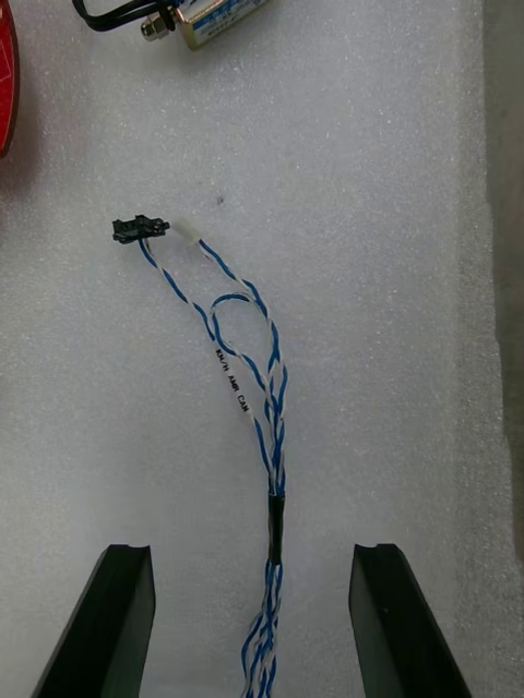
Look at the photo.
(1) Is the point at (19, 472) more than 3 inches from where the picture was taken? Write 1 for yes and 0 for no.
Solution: 1
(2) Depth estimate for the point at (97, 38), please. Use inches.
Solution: Estimated at 4.8 inches.
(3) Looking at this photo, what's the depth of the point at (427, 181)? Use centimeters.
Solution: It's 12.0 centimeters away.
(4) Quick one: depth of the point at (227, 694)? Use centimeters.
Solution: 13.0 centimeters.
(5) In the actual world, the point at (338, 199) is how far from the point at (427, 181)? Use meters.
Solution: 0.025 meters or so.
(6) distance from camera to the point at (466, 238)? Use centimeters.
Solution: Approximately 12.0 centimeters.
